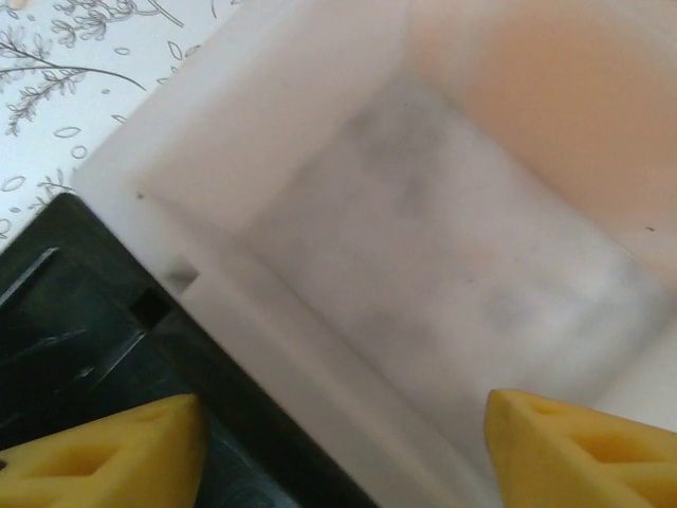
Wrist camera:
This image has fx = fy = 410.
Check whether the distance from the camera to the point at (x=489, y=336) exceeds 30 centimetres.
No.
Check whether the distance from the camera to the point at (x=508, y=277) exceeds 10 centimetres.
Yes.
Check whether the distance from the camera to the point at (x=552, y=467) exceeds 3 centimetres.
Yes.
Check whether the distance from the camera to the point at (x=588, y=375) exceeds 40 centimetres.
No.
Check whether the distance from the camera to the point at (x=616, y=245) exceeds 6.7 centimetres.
Yes.
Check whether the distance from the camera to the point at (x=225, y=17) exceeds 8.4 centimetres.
Yes.
